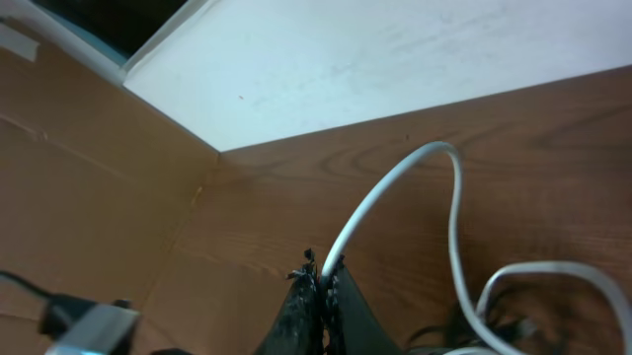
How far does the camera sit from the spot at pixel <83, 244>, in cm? 80.9
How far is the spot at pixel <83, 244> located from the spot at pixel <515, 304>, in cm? 93.1
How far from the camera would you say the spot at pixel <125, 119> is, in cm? 89.9
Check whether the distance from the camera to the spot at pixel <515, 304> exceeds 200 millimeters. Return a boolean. true
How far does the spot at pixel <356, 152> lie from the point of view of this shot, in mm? 650
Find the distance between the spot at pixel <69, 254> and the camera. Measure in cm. 78.8
